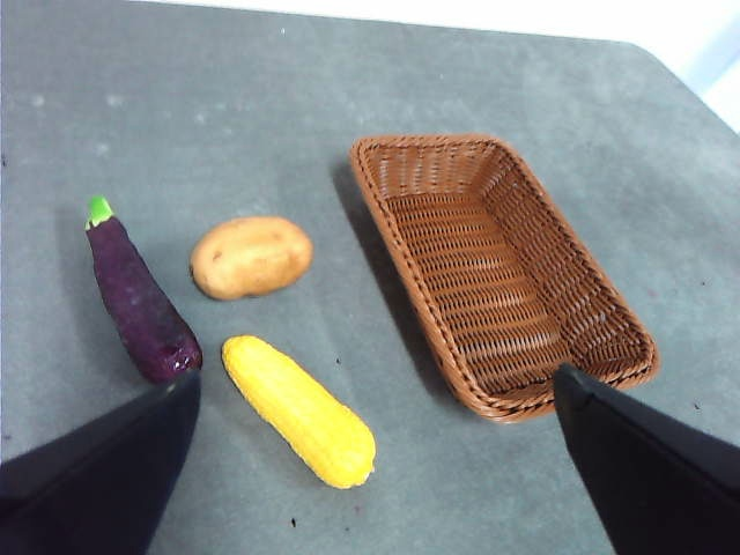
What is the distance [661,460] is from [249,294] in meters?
0.357

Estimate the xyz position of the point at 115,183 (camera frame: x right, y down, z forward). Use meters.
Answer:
(-0.231, -0.084, 0.462)

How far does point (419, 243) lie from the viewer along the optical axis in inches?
20.31

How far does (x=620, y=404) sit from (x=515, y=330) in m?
0.381

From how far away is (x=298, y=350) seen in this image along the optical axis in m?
0.414

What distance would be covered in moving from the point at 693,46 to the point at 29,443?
127.0cm

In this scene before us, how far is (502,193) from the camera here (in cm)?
56.0

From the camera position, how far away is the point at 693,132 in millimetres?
860

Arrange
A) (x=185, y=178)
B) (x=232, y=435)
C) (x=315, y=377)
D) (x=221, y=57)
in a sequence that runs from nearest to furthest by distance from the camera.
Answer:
(x=232, y=435) → (x=315, y=377) → (x=185, y=178) → (x=221, y=57)

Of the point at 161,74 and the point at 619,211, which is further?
the point at 619,211

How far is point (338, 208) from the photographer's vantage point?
1.716 feet

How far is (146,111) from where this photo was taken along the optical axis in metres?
0.527

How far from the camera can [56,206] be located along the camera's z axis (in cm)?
43.0

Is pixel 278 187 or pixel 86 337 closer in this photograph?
pixel 86 337

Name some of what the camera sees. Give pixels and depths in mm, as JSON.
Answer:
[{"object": "eggplant", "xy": [140, 301], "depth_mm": 361}]

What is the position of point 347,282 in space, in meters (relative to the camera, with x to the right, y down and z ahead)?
(-0.028, 0.004, 0.469)

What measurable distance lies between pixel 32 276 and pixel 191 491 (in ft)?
0.658

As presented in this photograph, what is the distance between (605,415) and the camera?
0.352ft
